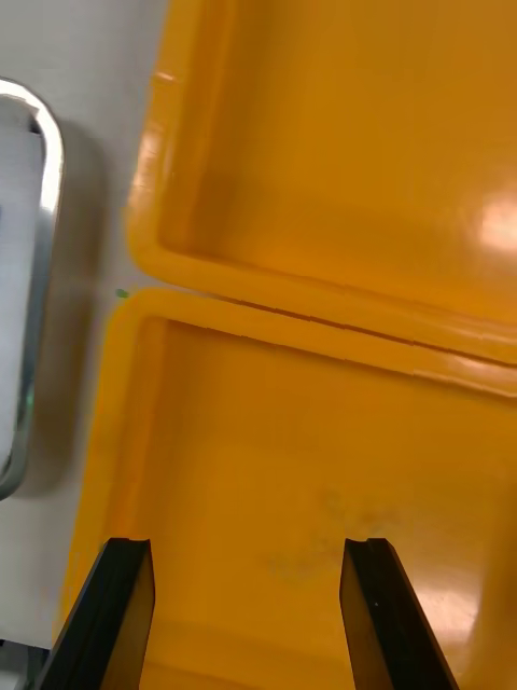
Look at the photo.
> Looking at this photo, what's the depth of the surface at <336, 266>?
26.9 centimetres, roughly.
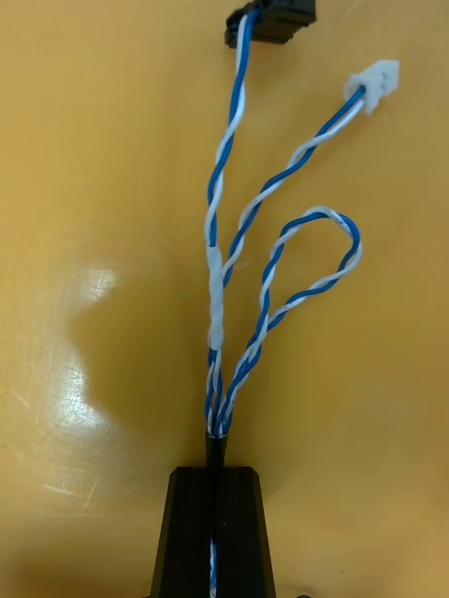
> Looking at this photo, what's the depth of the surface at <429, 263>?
7.6 centimetres, roughly.
